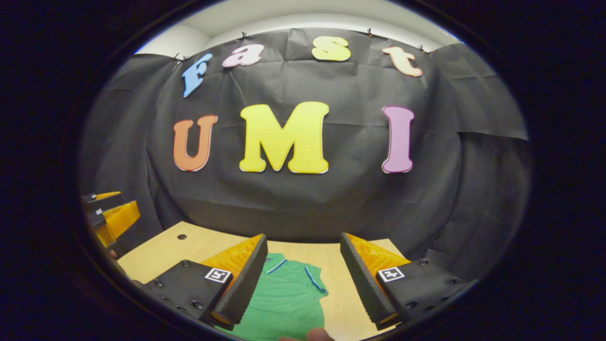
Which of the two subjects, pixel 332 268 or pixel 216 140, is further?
pixel 216 140

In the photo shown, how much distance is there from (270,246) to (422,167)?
29.90 inches

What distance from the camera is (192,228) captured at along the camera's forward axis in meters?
0.593

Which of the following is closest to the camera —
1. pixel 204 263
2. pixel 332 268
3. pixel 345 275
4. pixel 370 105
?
pixel 204 263

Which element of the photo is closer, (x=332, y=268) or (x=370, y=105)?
(x=332, y=268)

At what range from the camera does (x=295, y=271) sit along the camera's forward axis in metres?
0.411

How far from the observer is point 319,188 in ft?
1.849

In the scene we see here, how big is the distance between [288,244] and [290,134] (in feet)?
1.688

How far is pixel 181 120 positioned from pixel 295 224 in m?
0.846

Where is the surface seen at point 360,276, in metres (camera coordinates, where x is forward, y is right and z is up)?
(0.072, 0.037, -0.075)

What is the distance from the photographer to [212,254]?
44.1 cm

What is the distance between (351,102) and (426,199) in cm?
60.0

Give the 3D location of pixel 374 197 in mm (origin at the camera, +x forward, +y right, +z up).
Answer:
(559, 285, -106)

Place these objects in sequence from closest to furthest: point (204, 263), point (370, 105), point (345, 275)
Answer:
point (204, 263), point (345, 275), point (370, 105)

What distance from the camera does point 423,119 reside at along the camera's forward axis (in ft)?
1.615

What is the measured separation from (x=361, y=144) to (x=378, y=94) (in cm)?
29.7

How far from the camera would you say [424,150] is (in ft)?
1.666

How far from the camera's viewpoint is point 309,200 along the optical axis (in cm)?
57.1

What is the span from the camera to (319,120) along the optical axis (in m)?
0.545

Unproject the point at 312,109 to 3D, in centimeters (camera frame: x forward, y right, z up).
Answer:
(54.5, 3.3, 28.9)

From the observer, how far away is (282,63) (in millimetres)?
554

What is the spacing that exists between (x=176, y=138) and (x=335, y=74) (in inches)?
34.49

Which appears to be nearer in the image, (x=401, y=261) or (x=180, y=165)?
(x=401, y=261)
